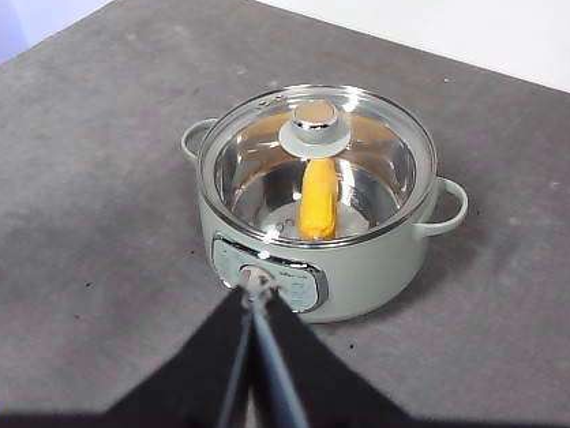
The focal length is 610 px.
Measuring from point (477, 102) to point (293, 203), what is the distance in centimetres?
33.6

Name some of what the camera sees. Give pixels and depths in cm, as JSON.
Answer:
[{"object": "corn", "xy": [317, 201], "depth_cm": 63.1}, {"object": "pot", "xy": [323, 244], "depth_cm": 54.2}]

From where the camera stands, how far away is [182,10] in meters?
1.087

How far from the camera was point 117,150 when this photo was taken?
32.75 inches

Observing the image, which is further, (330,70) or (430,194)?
(330,70)

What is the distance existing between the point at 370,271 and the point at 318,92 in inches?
8.48

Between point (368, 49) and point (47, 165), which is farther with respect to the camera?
point (368, 49)

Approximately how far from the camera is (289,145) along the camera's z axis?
1.915 ft

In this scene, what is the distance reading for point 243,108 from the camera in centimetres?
66.8

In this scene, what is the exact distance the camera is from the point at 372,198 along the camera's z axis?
0.697 meters

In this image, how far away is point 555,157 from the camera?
2.609ft

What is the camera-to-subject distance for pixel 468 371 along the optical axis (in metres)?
0.604

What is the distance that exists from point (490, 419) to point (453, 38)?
58.5 cm

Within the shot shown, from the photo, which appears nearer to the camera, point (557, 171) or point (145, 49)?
point (557, 171)

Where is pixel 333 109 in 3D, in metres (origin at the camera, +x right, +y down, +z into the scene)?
(0.046, -0.098, 0.576)

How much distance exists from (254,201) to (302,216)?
92 mm

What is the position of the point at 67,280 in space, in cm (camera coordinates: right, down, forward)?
(-24.5, 7.5, 69.0)

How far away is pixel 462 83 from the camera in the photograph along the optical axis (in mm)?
908
